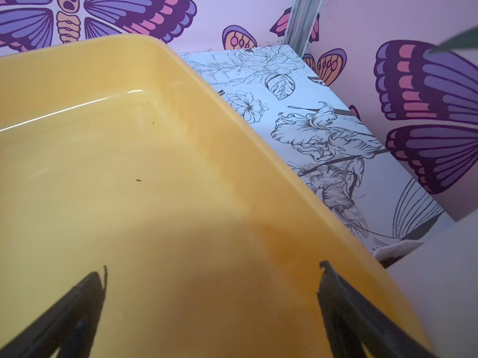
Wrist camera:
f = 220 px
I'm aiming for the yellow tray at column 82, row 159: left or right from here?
left
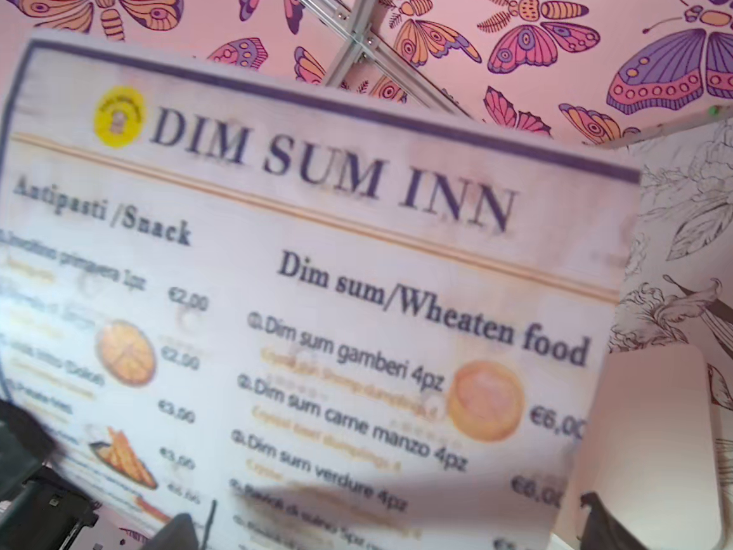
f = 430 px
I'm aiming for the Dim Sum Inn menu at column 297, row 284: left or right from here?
left
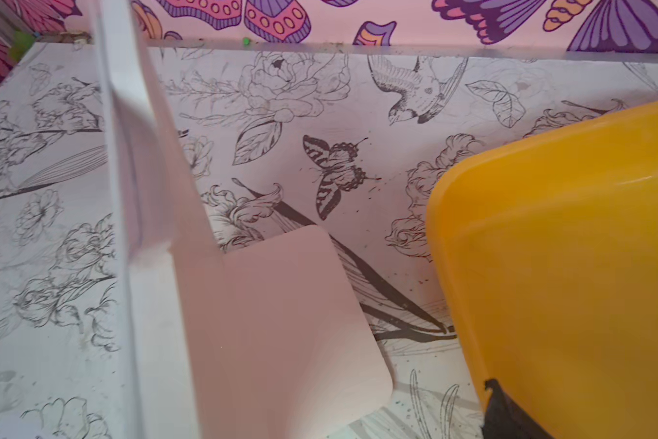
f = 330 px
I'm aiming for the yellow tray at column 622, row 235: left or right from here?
right
